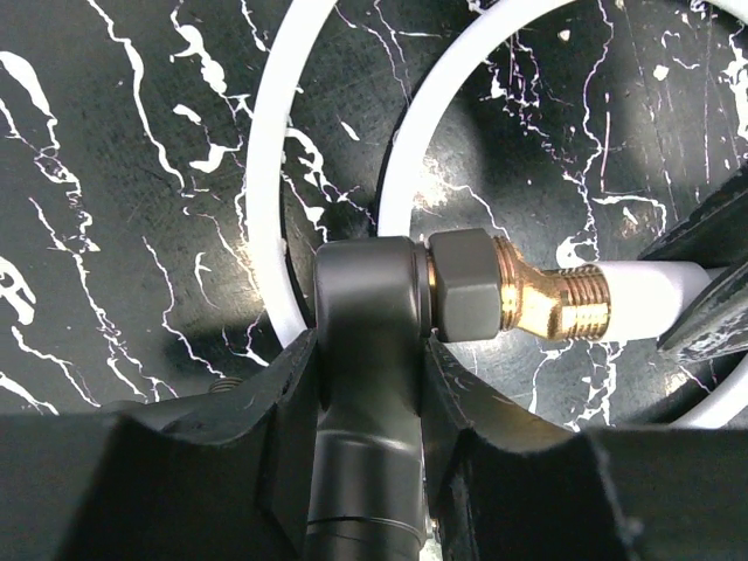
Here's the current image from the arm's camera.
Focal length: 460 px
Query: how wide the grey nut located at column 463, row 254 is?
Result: 1.5 centimetres.
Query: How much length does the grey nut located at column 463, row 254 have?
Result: 2.7 centimetres.
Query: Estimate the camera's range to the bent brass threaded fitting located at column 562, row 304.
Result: 11.4 centimetres.
